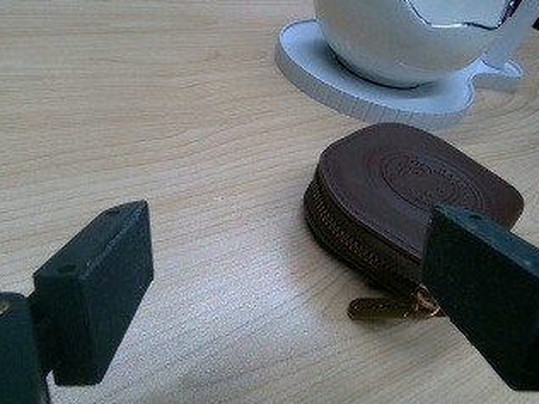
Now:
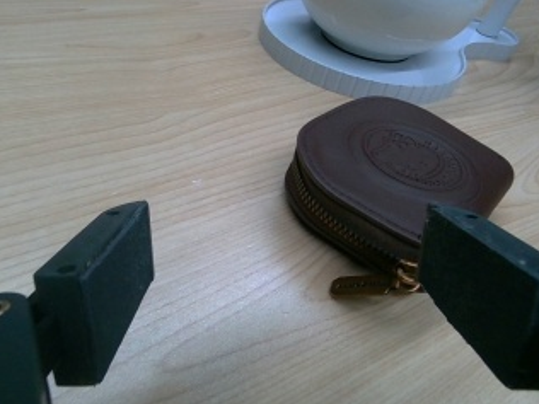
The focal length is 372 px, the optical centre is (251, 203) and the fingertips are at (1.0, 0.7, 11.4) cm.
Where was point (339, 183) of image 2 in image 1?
[360, 206]
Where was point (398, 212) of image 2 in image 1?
[417, 237]
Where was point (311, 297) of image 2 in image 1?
[329, 317]
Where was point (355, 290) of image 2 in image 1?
[374, 312]
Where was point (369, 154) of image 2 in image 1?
[387, 179]
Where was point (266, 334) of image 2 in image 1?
[288, 353]
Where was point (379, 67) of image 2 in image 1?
[391, 93]
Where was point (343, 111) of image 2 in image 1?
[361, 136]
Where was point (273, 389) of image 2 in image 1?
out of view
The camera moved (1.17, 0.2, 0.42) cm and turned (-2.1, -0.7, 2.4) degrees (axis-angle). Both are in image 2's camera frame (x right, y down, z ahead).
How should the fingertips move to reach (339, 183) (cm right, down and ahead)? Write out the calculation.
In image 1: (360, 206)
Lens distortion: small
With the camera's turn undone = (360, 206) rotated by (2.1, 0.7, -2.4) degrees = (365, 188)
Parallax in x = 365 - 339 = 26 px
Pixels from centre = 365 - 251 = 114 px
Depth = (focal length × move right - pixels from centre × move ahead) / parallax = (372 × 1.17 - 114 × 0.42) / 26 = (435.24 - 47.88) / 26 = 387.36 / 26 = 14.9 cm
Right of the camera = (x - centre x) × depth / focal length = (339 - 251) × 14.9 / 372 = 3.5 cm
Down from the camera = (y - centre y) × depth / focal length = (183 - 203) × 14.9 / 372 = -0.8 cm
From the fingertips = (right, down, depth) - fingertips = (3.5, -0.8, 14.9) - (1.0, 0.7, 11.4) = (2.5, -1.5, 3.5) cm
Is that point where the fingertips would close? no
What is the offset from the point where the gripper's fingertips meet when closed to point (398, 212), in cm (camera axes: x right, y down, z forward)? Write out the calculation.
In image 1: (417, 237)
Lens distortion: small
With the camera's turn undone = (417, 237) rotated by (2.1, 0.7, -2.4) degrees = (423, 216)
Parallax in x = 423 - 398 = 25 px
Pixels from centre = 423 - 251 = 172 px
Depth = (focal length × move right - pixels from centre × move ahead) / parallax = (372 × 1.17 - 172 × 0.42) / 25 = (435.24 - 72.24) / 25 = 363 / 25 = 14.5 cm
Right of the camera = (x - centre x) × depth / focal length = (398 - 251) × 14.5 / 372 = 5.7 cm
Down from the camera = (y - centre y) × depth / focal length = (212 - 203) × 14.5 / 372 = 0.4 cm
From the fingertips = (right, down, depth) - fingertips = (5.7, 0.4, 14.5) - (1.0, 0.7, 11.4) = (4.7, -0.3, 3.1) cm
Is that point where the fingertips would close? no
